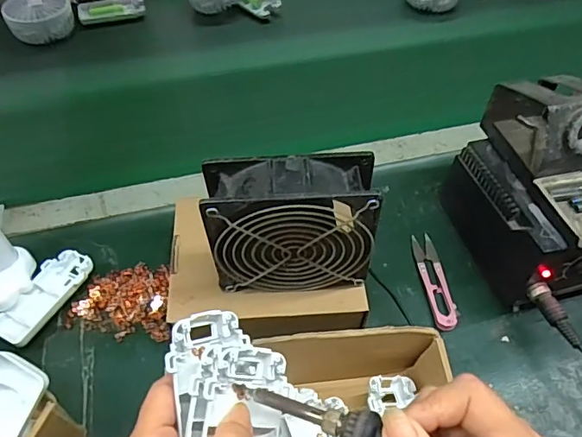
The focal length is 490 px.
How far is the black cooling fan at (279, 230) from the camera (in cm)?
36.6
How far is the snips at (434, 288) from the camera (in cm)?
46.7
